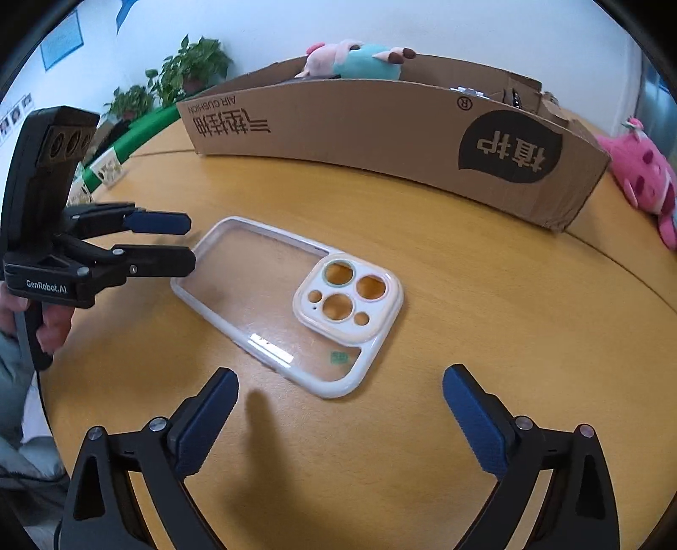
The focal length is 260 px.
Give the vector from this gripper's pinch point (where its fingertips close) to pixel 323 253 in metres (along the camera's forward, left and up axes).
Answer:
(0.029, 0.010, 0.061)

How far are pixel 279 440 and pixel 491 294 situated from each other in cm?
13.9

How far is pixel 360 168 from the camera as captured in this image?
204 mm

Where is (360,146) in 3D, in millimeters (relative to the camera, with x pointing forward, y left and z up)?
(183, -17, 117)

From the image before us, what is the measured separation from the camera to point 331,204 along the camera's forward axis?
7.47 inches

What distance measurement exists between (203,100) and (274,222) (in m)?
0.186

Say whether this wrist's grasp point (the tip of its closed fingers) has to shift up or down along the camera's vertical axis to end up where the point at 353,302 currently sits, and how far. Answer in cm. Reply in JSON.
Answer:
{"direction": "up", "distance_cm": 3.2}

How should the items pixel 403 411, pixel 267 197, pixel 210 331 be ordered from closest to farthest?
pixel 403 411, pixel 210 331, pixel 267 197

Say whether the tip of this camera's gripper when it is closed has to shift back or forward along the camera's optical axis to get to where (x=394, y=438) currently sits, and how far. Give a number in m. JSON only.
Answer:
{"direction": "back", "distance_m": 0.027}

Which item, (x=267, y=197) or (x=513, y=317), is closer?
(x=513, y=317)

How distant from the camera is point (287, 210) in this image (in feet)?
0.631

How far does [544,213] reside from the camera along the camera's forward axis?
0.141 metres

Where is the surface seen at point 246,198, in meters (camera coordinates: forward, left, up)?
(0.211, 0.082, 0.085)

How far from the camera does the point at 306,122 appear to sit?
0.183 metres

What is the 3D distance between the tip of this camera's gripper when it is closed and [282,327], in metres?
0.037

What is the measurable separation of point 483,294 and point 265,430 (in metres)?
0.139

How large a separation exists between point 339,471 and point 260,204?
0.198 meters

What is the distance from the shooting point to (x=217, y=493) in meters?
0.093

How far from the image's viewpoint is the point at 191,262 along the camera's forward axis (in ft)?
0.445

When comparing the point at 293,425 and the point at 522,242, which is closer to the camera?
the point at 293,425

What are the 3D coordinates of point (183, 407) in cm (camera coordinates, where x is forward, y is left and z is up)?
(7.4, 5.5, -4.1)

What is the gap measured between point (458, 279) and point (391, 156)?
4.24 inches

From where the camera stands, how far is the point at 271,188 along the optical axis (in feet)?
0.699

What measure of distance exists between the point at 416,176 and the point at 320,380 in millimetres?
163

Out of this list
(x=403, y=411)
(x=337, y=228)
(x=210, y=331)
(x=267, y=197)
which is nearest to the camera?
(x=403, y=411)

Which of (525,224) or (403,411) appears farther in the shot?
(525,224)

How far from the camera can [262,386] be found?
12.3 cm
